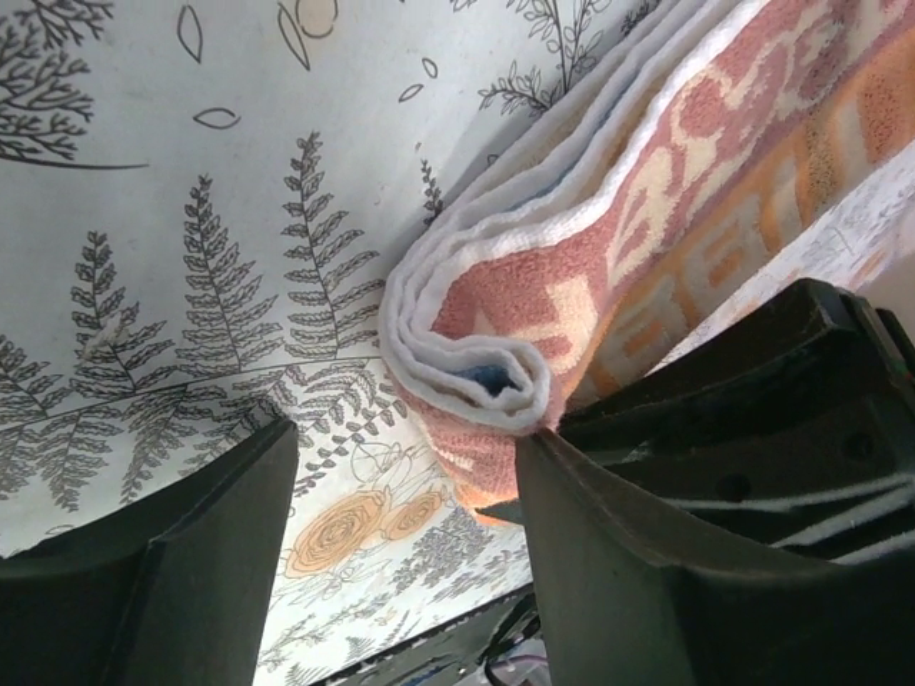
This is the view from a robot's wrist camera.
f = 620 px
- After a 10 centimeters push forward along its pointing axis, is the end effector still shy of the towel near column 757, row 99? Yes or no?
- no
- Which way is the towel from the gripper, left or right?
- right
